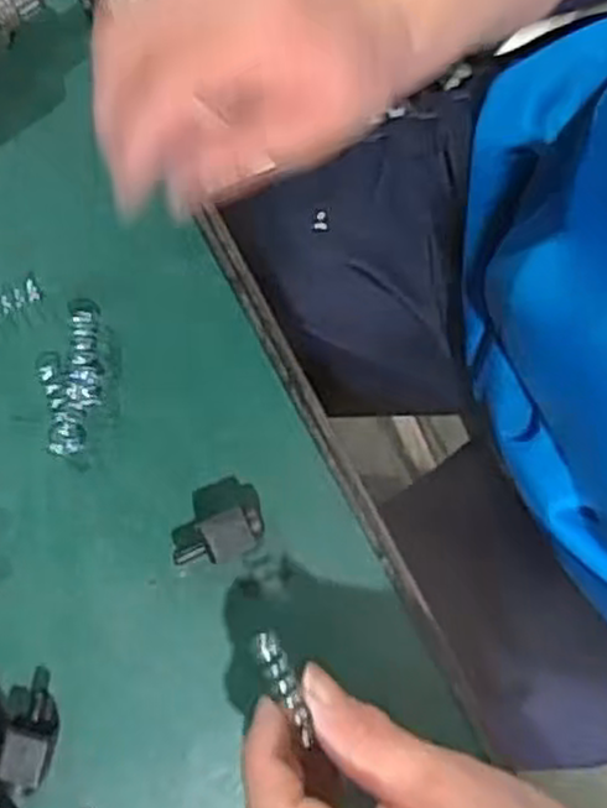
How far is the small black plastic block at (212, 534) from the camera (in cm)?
36.9
